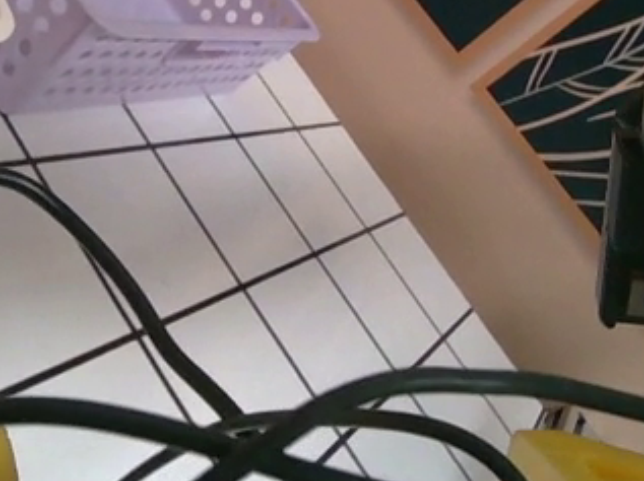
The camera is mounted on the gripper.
nearer of pixel x=269, y=344 and pixel x=279, y=248 = pixel x=269, y=344
depth of pixel x=612, y=205 (centimeters) = 16
camera range to pixel x=510, y=201 (centimeters) = 75
